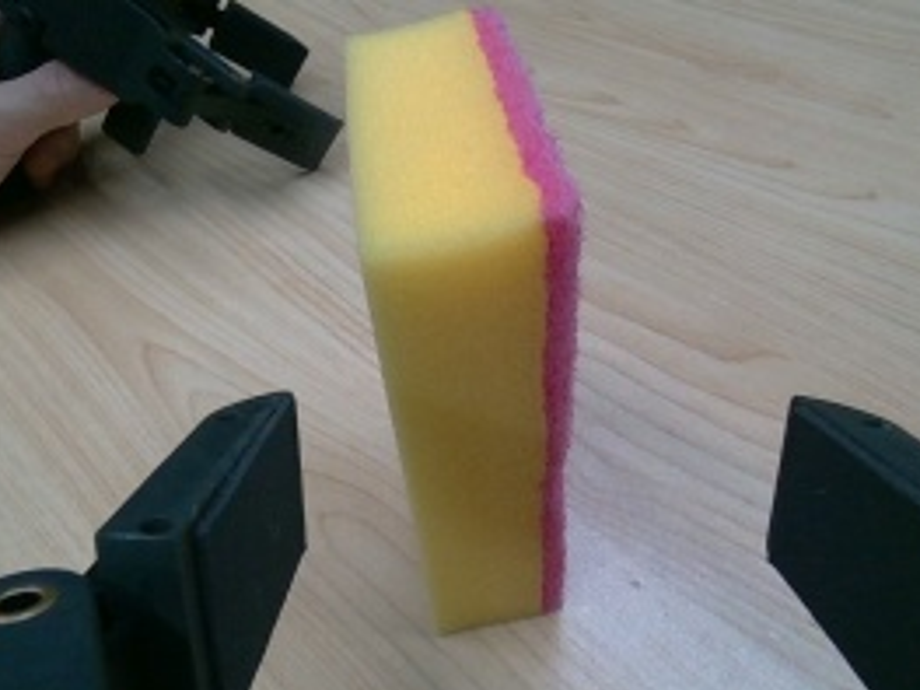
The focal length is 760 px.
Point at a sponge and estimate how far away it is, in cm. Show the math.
Location: (463, 183)
Endpoints: (377, 334), (574, 302)
Span in the image = √((574 - 377)² + (334 - 302)²) = 200 px
Real span ≈ 2.8 cm
Distance = focal length · real span / span in the image = 760 · 2.8 / 200 = 10.6 cm
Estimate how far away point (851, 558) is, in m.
0.084
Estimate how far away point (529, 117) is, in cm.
11.2
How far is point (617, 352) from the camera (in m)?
0.233
